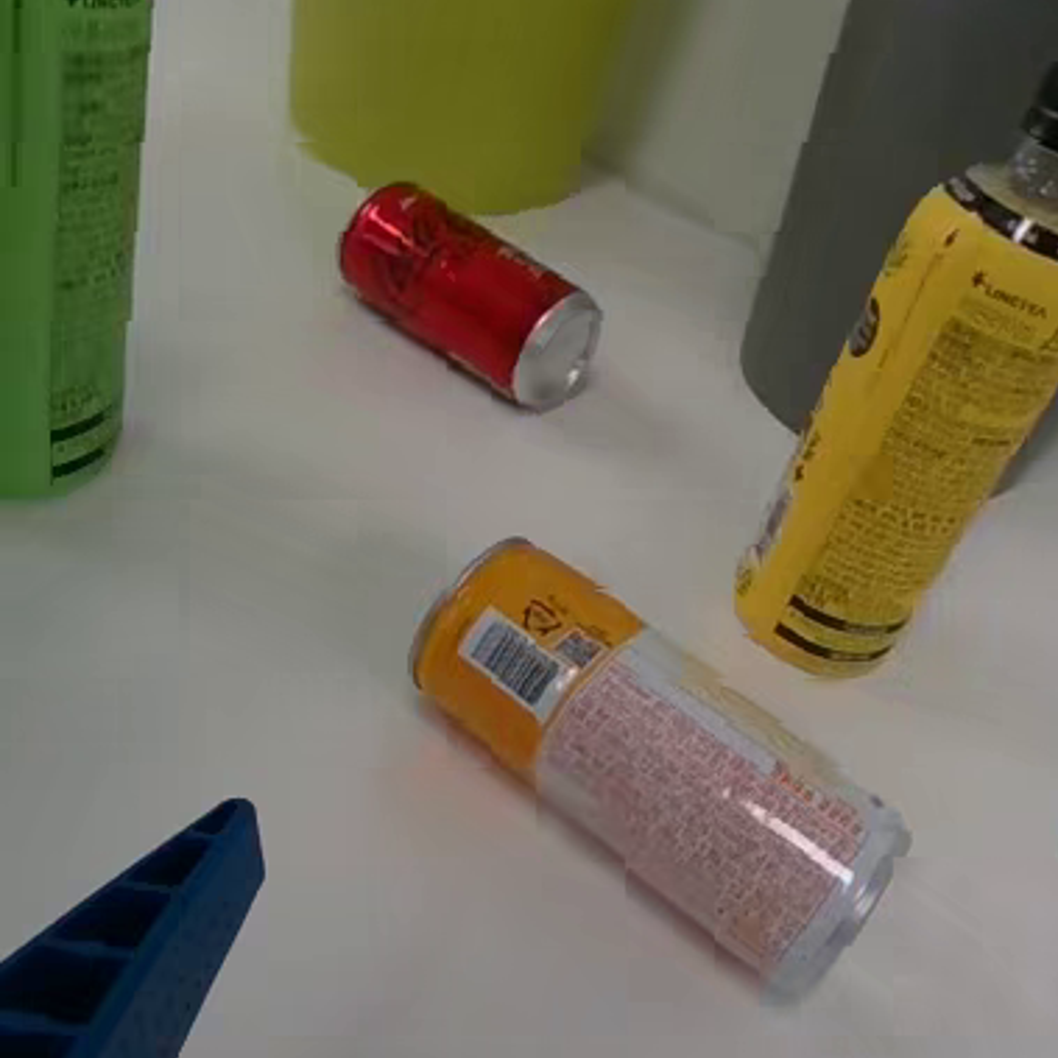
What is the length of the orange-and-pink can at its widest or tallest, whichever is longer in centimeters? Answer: approximately 13 cm
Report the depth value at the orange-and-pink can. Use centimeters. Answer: approximately 27 cm
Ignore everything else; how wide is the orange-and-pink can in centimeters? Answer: approximately 5 cm
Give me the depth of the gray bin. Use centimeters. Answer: approximately 42 cm
